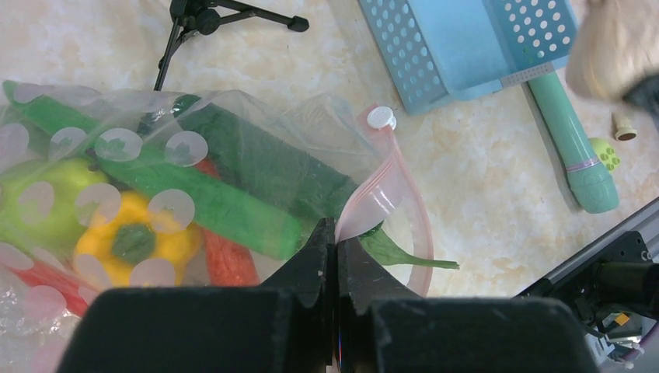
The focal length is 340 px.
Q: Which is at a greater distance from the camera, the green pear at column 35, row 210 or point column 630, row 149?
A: point column 630, row 149
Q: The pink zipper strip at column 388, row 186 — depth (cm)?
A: 13.7 cm
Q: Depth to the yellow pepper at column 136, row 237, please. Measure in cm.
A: 19.5 cm
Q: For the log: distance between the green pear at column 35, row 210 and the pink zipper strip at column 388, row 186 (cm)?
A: 20.8 cm
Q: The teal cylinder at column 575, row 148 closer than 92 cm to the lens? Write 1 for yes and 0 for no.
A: 1
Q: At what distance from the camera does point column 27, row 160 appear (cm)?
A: 20.8 cm
